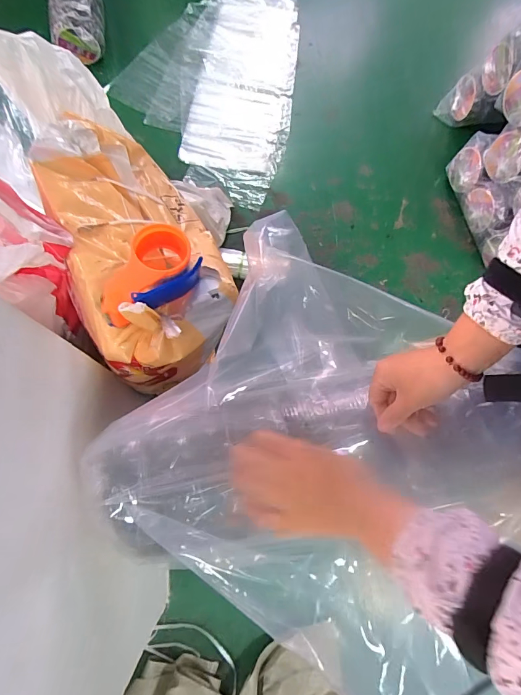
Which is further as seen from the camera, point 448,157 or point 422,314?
point 448,157

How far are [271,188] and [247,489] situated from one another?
1290 mm

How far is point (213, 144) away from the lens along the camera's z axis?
147.4 cm

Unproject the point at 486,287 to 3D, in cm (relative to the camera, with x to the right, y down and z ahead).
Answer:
(19.1, -5.1, 32.0)

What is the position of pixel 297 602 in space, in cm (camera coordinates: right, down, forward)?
(3.6, 25.1, 37.2)

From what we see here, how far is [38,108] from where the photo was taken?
92.9 cm

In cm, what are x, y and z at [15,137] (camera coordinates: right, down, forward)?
(-81.6, -70.1, 126.2)

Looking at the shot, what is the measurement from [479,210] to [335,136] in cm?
64.1

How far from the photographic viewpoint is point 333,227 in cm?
134.9

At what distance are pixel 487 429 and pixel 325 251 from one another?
1.013 metres

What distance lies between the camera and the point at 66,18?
1.473 meters

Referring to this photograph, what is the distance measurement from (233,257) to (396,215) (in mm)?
627

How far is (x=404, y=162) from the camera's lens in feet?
5.479

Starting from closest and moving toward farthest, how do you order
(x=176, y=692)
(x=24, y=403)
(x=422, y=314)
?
(x=422, y=314)
(x=24, y=403)
(x=176, y=692)

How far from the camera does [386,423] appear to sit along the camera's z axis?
40.8cm

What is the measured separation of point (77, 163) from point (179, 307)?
0.276 m

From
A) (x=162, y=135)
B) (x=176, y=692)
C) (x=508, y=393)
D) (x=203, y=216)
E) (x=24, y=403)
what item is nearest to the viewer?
(x=508, y=393)

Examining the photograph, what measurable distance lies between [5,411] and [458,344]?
29.82 inches

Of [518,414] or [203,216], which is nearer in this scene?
[518,414]

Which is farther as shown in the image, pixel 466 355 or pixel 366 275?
pixel 366 275

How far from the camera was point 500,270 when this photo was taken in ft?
1.026

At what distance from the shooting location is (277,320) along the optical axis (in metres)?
0.502

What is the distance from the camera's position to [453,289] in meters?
1.343
